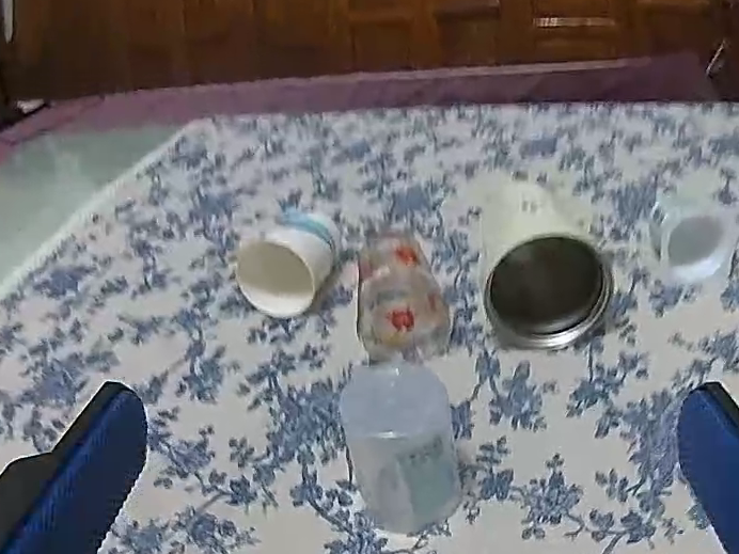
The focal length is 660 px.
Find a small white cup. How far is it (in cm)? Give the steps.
Pixel: (287, 262)
Edge pixels: (254, 238), (324, 284)
Apparent span = sqrt((324 - 254)**2 + (284 - 238)**2) = 84 px
Real span ~ 6.7 cm
Depth = focal length * real span / apparent span = 660 * 6.7 / 84 = 52.6 cm
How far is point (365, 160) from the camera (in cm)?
81.1
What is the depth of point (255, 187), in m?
0.776
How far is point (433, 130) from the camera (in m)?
0.868
